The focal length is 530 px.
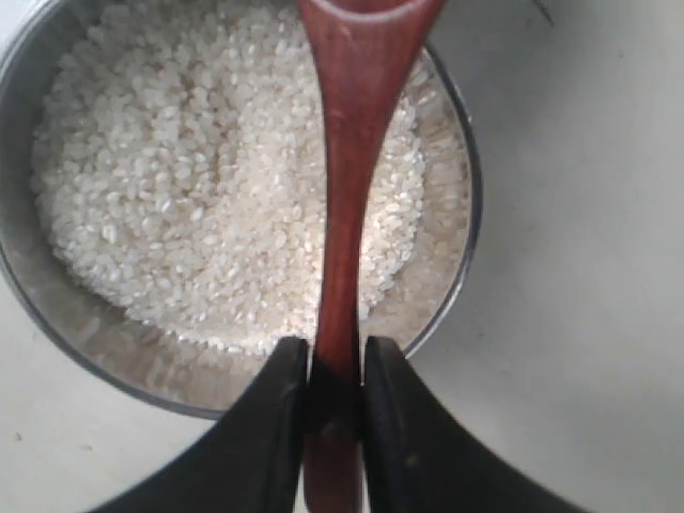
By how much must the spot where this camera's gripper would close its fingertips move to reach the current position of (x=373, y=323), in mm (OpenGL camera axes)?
(12, 0, -68)

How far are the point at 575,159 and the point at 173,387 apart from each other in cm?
17.3

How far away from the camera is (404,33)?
0.280 feet

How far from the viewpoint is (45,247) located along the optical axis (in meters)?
0.168

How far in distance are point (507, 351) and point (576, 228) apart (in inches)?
2.52

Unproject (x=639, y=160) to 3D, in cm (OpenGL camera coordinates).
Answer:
(11.8, 2.9, -21.0)

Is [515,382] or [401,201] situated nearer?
[401,201]

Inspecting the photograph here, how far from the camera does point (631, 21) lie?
7.53 inches

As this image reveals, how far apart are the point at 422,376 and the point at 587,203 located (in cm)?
10.6

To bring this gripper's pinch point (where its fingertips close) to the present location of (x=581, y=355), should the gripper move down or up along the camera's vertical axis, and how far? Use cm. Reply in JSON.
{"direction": "down", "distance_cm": 2.3}

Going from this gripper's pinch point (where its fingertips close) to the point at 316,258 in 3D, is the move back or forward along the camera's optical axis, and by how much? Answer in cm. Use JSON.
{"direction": "forward", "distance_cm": 6.2}

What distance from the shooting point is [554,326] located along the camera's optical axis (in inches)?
9.37

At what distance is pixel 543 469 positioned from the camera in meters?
0.268

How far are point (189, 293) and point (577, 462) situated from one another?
0.212 m

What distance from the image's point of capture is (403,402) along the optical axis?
0.088m

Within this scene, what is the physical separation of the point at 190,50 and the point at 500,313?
16.6cm

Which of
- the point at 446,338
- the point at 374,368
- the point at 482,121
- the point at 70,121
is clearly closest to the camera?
the point at 374,368

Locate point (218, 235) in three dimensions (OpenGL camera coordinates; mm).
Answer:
(-42, 0, -182)

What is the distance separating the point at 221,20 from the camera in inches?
6.03

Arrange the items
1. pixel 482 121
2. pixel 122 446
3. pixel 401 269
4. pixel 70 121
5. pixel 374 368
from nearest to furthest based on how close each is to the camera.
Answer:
pixel 374 368 → pixel 70 121 → pixel 401 269 → pixel 482 121 → pixel 122 446

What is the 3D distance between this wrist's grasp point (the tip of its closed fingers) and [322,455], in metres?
0.019

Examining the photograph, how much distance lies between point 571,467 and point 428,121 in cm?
20.2

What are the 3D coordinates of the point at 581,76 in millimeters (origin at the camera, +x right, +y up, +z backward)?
(90, 59, -198)

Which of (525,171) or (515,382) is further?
(515,382)

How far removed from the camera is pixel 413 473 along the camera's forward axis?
2.68 inches

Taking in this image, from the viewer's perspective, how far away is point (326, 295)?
10.0 centimetres

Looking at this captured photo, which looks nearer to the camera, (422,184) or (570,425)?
(422,184)
